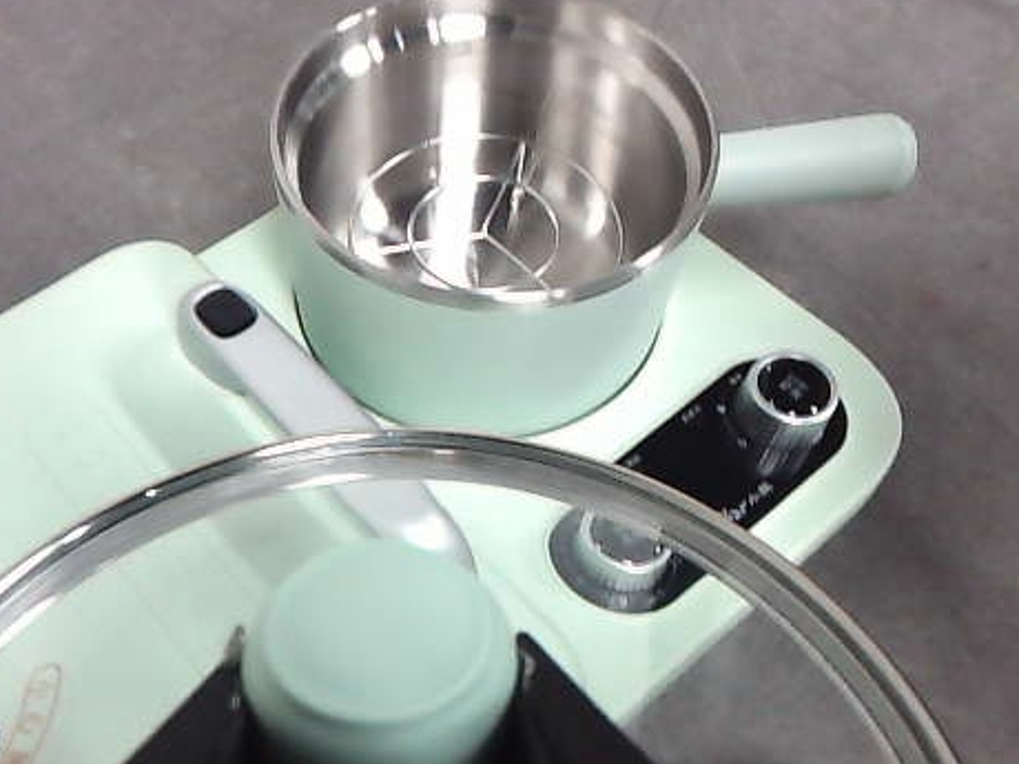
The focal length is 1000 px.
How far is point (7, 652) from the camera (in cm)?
17.0
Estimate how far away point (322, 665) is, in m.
0.105
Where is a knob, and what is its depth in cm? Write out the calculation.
Position in the image: (787, 397)
Opposite edges: (754, 464), (808, 357)
Size in pixels = √((808 - 754)² + (464 - 357)²) = 120 px
True size ≈ 4.5 cm
Distance from the camera = focal length · true size / size in pixels = 1000 · 4.5 / 120 = 37.5 cm
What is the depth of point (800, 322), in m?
0.411
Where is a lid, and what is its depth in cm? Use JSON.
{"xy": [752, 692], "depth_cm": 37.8}
